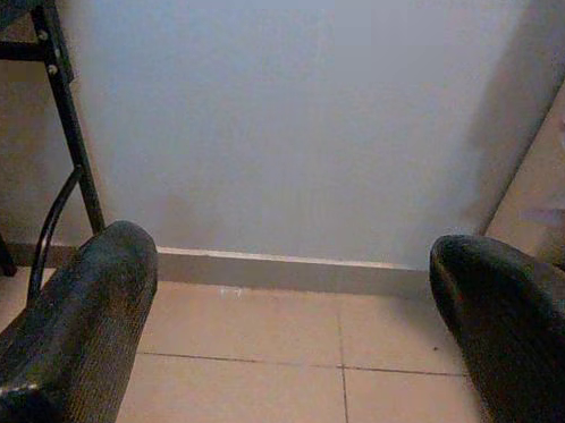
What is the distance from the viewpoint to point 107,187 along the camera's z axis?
0.894 metres

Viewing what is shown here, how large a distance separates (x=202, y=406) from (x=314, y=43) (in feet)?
2.134

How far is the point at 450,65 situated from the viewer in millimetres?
702

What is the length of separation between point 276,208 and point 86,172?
353 mm

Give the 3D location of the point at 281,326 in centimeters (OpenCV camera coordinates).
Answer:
(-0.2, 23.6, 95.2)

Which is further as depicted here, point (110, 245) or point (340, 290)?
point (340, 290)

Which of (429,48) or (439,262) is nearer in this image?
(439,262)

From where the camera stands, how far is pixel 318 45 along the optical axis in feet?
2.296

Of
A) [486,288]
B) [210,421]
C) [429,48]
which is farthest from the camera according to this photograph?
[210,421]

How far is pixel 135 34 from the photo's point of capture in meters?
0.699

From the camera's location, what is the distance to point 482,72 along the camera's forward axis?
27.70 inches

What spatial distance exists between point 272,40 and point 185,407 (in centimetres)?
64.8

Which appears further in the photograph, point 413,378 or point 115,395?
point 413,378

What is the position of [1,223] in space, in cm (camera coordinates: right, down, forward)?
(-61.4, 2.8, 98.0)

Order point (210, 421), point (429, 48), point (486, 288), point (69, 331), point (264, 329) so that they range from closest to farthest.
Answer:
point (69, 331)
point (486, 288)
point (429, 48)
point (210, 421)
point (264, 329)

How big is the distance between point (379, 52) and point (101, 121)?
18.98 inches

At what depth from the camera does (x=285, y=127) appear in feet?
2.585

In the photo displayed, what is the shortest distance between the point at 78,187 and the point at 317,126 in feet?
1.572

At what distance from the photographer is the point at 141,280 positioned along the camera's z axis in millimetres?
86

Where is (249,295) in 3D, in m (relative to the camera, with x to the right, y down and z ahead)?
(-0.074, 0.184, 1.007)

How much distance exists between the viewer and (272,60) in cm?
71.7

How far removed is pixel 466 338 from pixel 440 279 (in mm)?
14

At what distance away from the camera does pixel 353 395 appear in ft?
2.805
